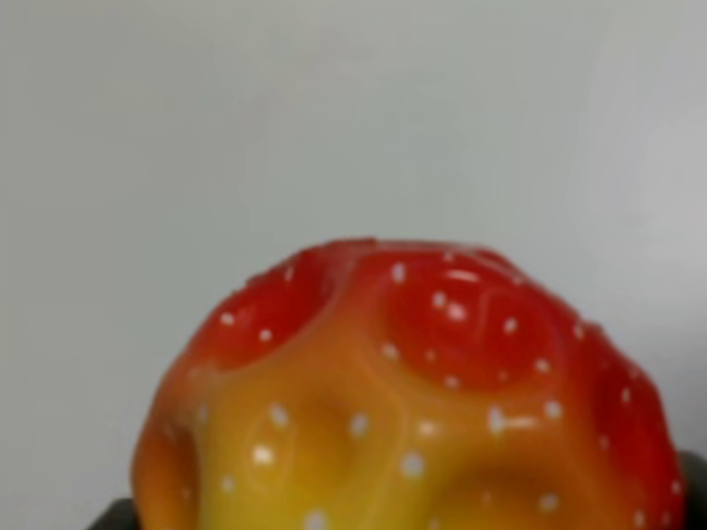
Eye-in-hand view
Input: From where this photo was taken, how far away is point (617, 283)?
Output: 22.9 centimeters.
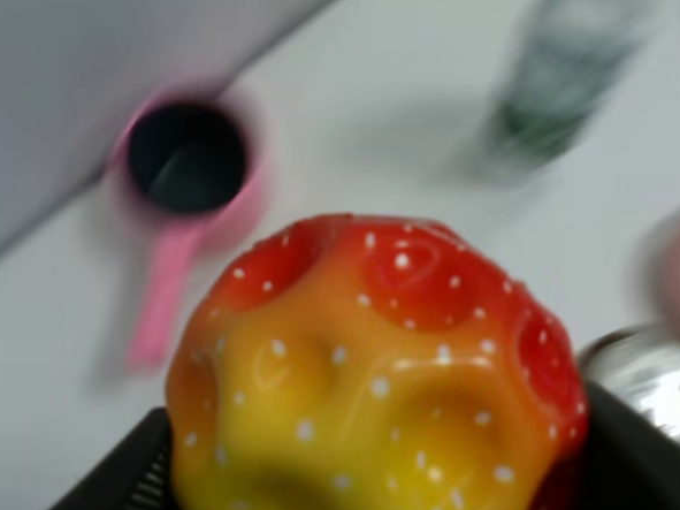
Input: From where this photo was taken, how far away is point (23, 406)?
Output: 37.8 centimeters.
